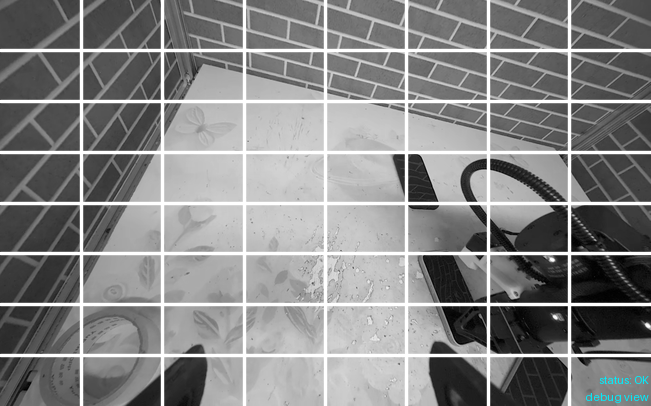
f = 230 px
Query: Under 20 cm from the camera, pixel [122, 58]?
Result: No.
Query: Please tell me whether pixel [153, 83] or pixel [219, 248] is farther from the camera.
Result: Pixel [153, 83].
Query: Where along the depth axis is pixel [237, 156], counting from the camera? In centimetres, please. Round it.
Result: 47 cm.
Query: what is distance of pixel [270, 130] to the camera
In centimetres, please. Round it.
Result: 53 cm.
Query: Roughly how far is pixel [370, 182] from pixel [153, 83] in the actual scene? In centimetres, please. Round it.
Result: 51 cm.
